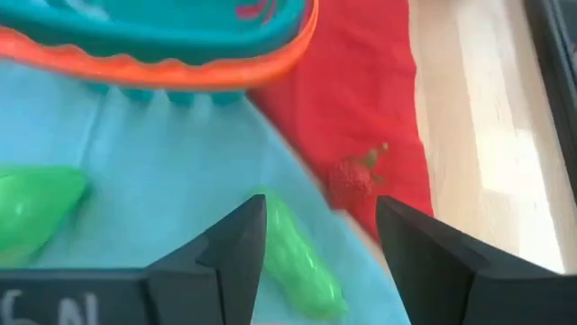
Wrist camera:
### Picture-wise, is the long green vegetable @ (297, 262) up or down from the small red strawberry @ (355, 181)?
Down.

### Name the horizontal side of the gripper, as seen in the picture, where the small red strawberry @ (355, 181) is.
Right.

